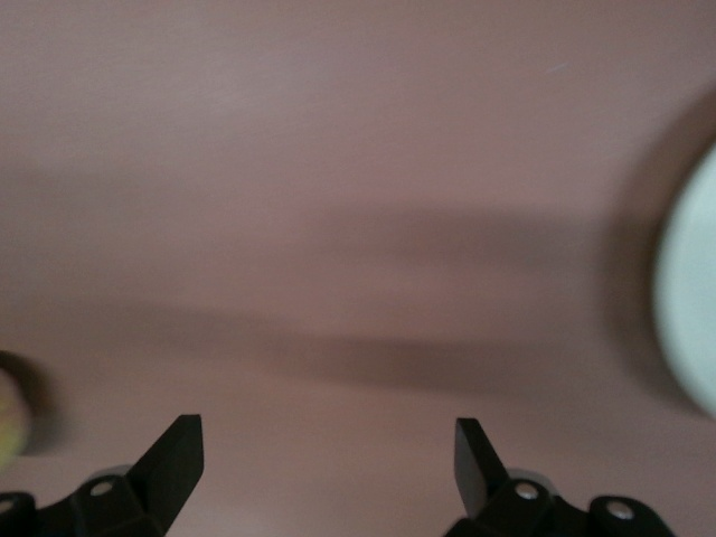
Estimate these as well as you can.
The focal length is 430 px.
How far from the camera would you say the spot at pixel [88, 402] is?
From the lens, the spot at pixel [88, 402] is about 29.8 centimetres away.
